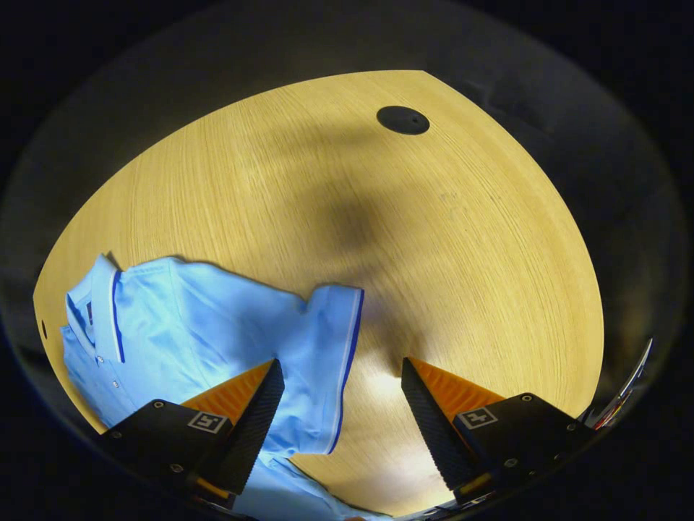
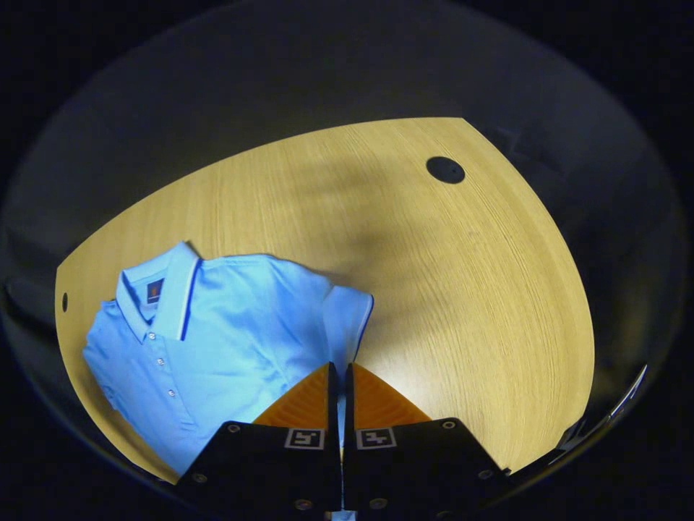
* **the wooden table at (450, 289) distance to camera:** 21.8 centimeters
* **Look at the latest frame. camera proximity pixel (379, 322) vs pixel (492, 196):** pixel (379, 322)
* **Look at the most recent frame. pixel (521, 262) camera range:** 22.5 centimeters
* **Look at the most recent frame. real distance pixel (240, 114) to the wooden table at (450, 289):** 35.7 centimeters
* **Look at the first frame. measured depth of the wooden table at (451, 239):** 16.1 centimeters
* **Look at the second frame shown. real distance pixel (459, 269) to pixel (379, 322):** 10.6 centimeters
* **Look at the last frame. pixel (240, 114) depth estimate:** 23.3 centimeters
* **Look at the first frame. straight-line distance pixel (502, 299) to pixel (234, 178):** 24.9 centimeters
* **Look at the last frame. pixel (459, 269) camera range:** 22.6 centimeters
